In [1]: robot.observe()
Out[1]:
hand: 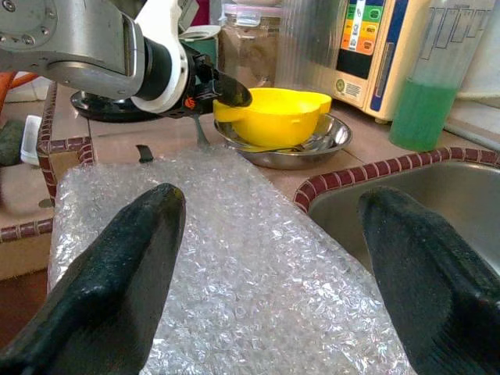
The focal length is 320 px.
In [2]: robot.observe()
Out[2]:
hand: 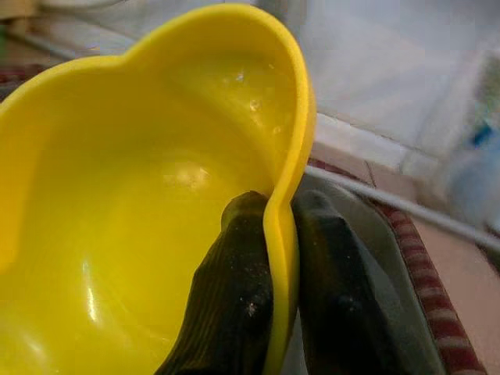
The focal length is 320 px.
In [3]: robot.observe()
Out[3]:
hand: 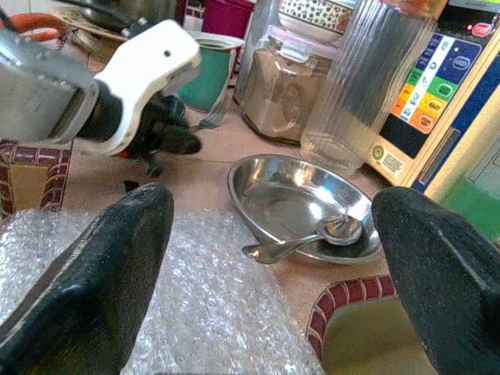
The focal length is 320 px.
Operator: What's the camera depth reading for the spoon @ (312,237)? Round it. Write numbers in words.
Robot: Twenty-six centimetres.
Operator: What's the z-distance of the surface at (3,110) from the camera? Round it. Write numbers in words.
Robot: Eighteen centimetres.
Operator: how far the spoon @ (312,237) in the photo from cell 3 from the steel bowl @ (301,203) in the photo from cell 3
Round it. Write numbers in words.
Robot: Eight centimetres.
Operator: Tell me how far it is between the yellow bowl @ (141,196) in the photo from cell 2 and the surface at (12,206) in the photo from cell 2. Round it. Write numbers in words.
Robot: Four centimetres.
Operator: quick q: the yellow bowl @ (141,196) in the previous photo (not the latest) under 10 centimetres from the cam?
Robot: No.
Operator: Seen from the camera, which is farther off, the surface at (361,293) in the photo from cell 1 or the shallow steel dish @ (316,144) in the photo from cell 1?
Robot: The shallow steel dish @ (316,144) in the photo from cell 1.
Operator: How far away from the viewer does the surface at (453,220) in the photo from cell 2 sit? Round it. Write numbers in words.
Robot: Twenty-nine centimetres.
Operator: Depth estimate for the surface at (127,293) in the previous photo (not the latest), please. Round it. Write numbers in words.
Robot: Thirteen centimetres.
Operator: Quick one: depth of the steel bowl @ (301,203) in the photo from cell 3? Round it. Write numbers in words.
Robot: Thirty-four centimetres.
